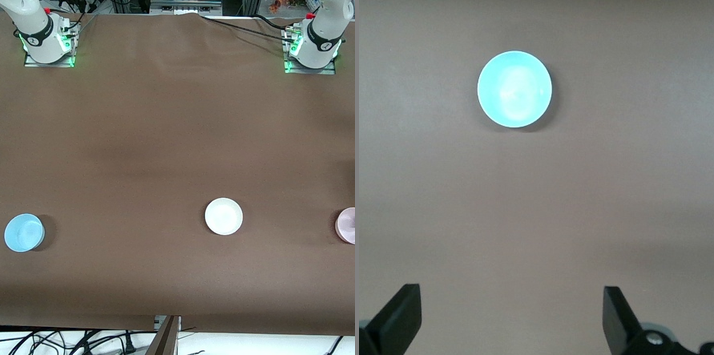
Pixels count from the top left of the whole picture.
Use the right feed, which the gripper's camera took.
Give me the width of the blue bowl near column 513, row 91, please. Best guess: 12.3 centimeters.
